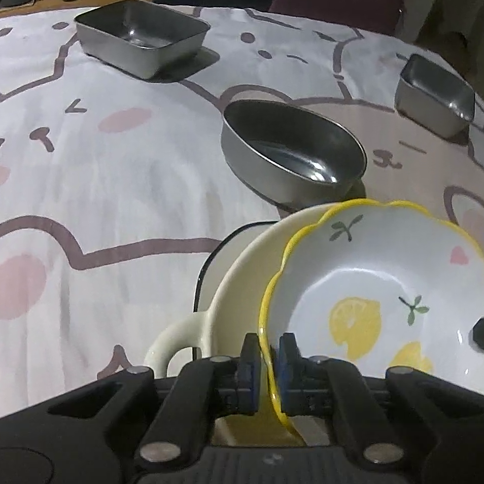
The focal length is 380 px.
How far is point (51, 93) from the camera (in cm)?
32.6
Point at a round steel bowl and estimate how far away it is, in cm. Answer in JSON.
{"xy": [297, 157], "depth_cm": 33.3}
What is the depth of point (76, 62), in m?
0.36
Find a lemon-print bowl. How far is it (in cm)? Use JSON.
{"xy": [375, 285], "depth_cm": 17.6}
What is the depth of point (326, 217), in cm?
15.7
